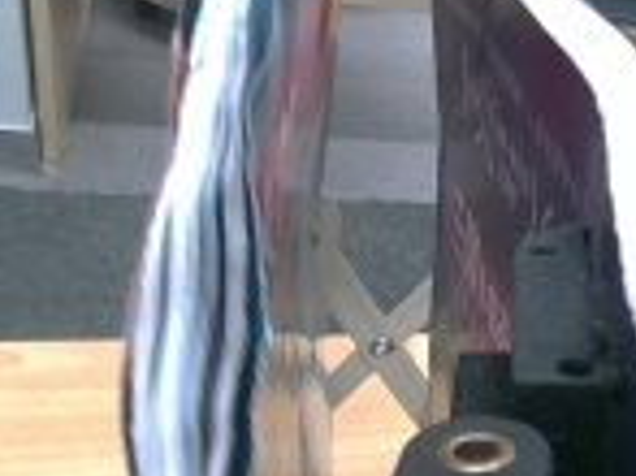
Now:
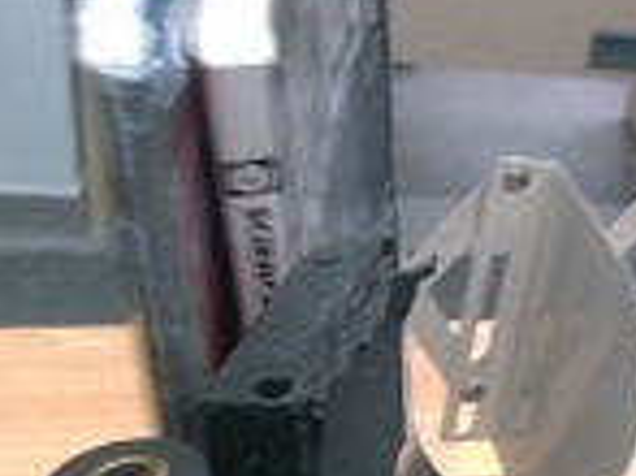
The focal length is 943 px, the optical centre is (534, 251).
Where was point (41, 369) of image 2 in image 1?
[1, 391]
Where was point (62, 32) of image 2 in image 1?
out of view
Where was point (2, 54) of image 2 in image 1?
out of view
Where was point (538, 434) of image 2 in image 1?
out of view
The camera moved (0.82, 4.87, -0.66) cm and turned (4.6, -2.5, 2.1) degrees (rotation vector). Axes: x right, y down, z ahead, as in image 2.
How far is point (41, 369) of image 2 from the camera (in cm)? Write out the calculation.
Match in image 1: (1, 391)
Lens distortion: small
Without the rotation = (1, 391) rotated by (-4.6, 2.5, -2.1) degrees = (53, 484)
Disparity in y = 484 - 369 = 115 px
Pixels from centre = 484 - 251 = 233 px
Depth = (focal length * move down - pixels from centre * move ahead) / disparity = (943 * 4.87 - 233 * (-0.66)) / 115 = (4592.41 - (-153.78)) / 115 = 4746.19 / 115 = 41.3 cm
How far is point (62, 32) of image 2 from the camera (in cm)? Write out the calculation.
Match in image 1: out of view, so can't triangulate
Depth by eye: about 137.2 cm
